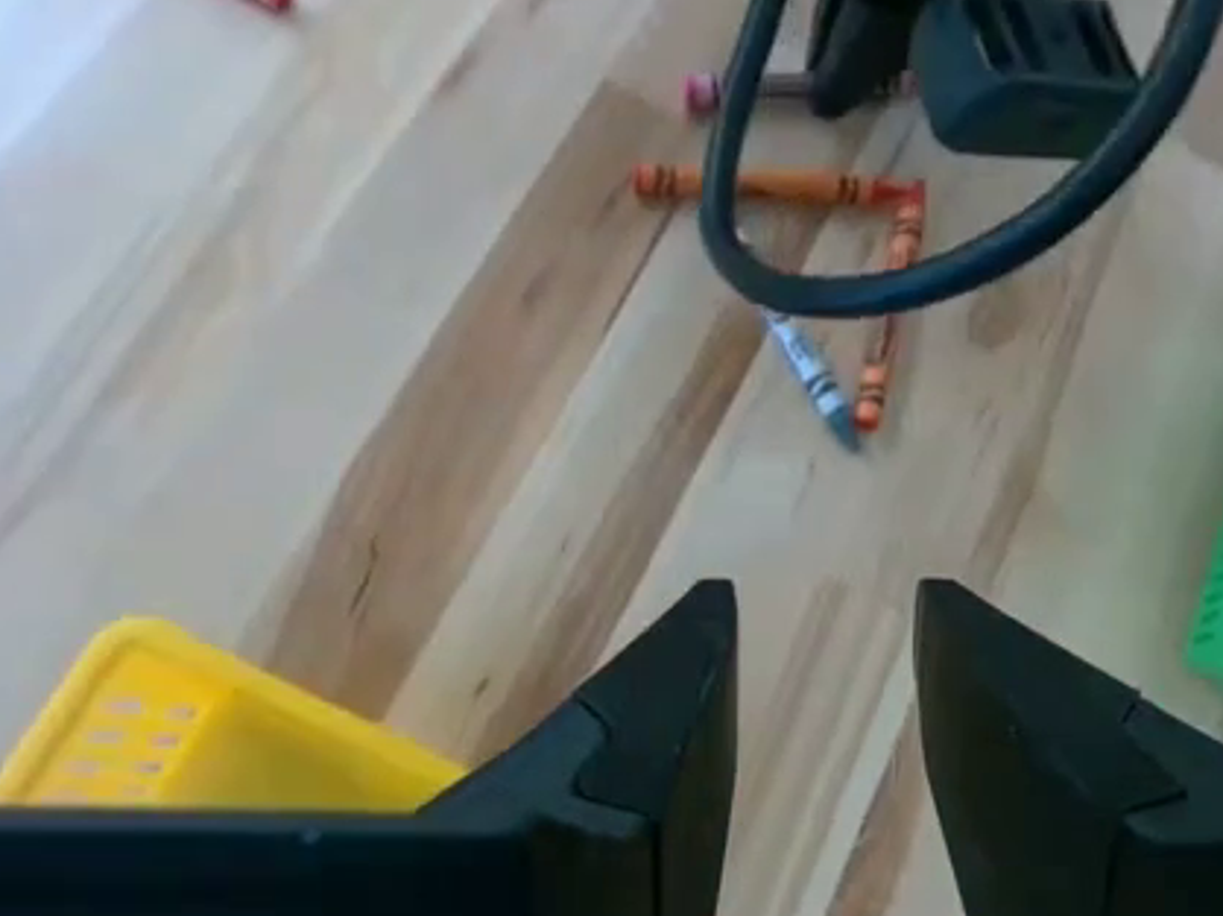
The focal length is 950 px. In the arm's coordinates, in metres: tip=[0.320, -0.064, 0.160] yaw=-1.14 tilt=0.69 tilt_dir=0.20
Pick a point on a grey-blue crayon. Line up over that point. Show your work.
Grey-blue crayon: pixel (806, 358)
Going straight down, the gripper lands at: (676, 714)
Gap right in the picture ≈ 0.036 m
Gap up in the picture ≈ 0.108 m
Picture right, in the arm's axes = (cos(yaw), sin(yaw)) = (cos(-1.14), sin(-1.14)) = (0.418, -0.909)
Picture up, in the arm's axes = (-sin(yaw), cos(yaw)) = (0.909, 0.418)
Move = gap right × picture right + gap up × picture up = 0.036 × (0.418, -0.909) + 0.108 × (0.909, 0.418) = (0.113, 0.012) m
Goal = tip + move = (0.320, -0.064) + (0.113, 0.012) = (0.433, -0.052) m
Distance to move = √(0.113² + 0.012²) = 0.114 m
Lined up to begin with (within 0.02 m)? 0.114 ≥ 0.02, so no
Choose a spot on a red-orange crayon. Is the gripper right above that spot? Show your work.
Red-orange crayon: pixel (662, 182)
Going straight down, the gripper lands at: (676, 714)
Gap right in the picture ≈ -0.010 m
Gap up in the picture ≈ 0.164 m
Picture right, in the arm's axes = (cos(yaw), sin(yaw)) = (cos(-1.14), sin(-1.14)) = (0.418, -0.909)
Picture up, in the arm's axes = (-sin(yaw), cos(yaw)) = (0.909, 0.418)
Move = gap right × picture right + gap up × picture up = -0.010 × (0.418, -0.909) + 0.164 × (0.909, 0.418) = (0.145, 0.078) m
Goal = tip + move = (0.320, -0.064) + (0.145, 0.078) = (0.465, 0.014) m
Distance to move = √(0.145² + 0.078²) = 0.165 m
Lined up (within 0.02 m)? 0.165 ≥ 0.02, so no
